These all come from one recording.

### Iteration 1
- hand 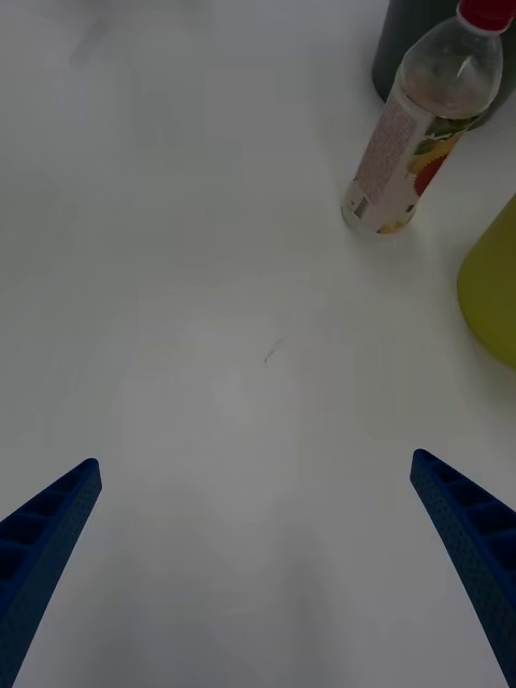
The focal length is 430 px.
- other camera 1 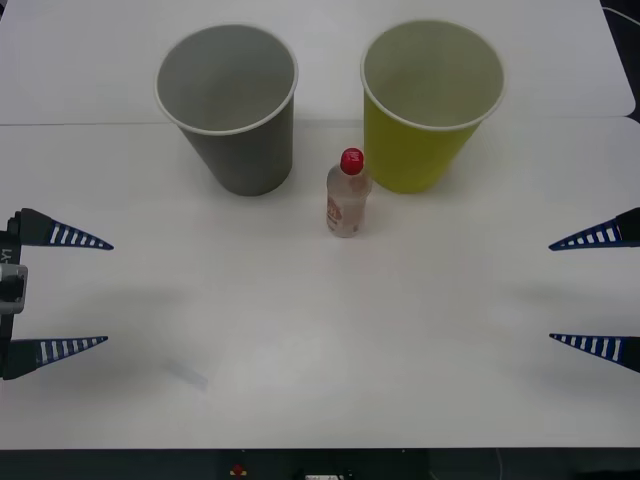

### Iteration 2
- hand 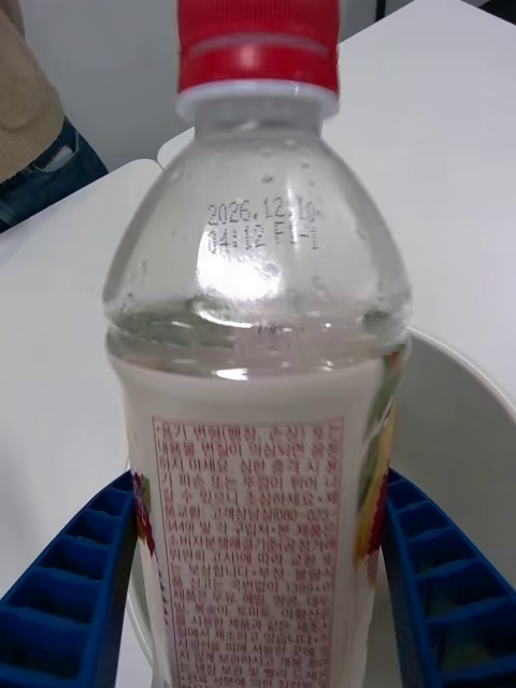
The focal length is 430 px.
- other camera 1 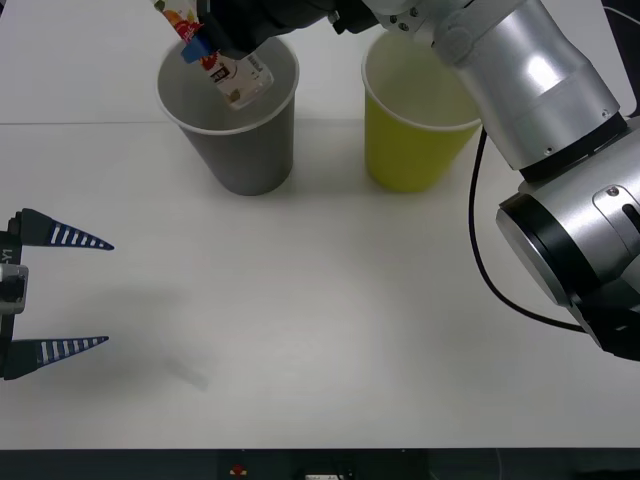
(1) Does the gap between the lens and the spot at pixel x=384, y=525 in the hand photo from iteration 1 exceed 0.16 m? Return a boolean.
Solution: true
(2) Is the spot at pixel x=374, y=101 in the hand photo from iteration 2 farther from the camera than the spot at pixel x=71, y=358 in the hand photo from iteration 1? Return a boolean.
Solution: true
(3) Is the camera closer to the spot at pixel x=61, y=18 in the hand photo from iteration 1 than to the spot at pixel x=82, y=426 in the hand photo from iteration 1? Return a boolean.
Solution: false
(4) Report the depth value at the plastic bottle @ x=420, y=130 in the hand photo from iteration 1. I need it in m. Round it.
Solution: 0.29 m
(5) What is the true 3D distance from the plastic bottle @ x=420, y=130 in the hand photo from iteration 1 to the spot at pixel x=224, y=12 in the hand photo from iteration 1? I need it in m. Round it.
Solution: 0.36 m
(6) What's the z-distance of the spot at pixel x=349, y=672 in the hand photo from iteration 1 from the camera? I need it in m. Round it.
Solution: 0.28 m
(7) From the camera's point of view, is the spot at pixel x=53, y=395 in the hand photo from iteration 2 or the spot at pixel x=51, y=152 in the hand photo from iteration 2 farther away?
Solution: the spot at pixel x=51, y=152 in the hand photo from iteration 2
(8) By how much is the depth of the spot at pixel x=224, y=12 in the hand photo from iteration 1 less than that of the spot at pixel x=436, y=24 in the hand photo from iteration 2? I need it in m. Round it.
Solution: 0.21 m
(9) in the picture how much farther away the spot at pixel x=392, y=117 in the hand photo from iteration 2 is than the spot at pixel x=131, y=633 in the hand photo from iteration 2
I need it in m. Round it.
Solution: 0.24 m
